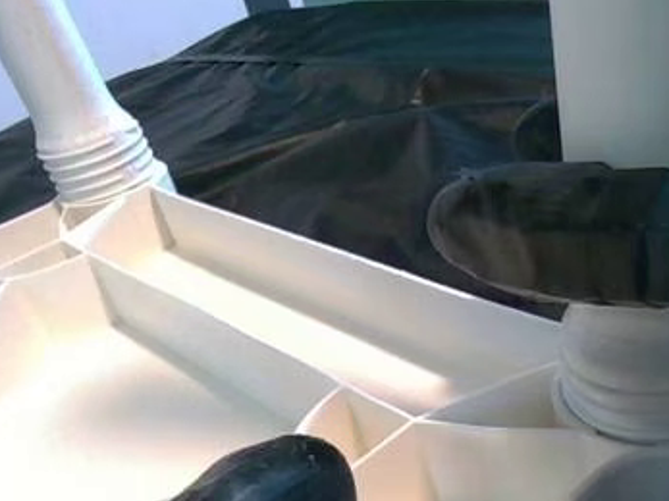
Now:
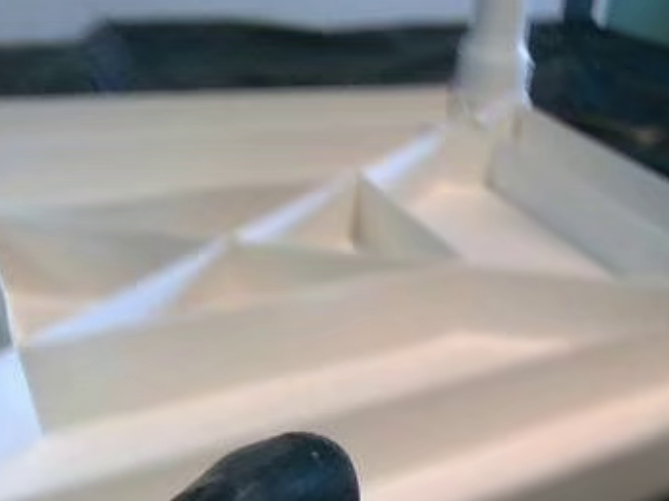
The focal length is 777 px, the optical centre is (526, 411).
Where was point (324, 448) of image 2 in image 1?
on the gripper
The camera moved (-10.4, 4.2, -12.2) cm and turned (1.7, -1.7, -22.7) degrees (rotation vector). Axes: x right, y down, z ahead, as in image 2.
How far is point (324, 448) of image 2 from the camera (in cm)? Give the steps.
In image 1: it moves with the camera, so can't triangulate
Depth ~ 9.3 cm
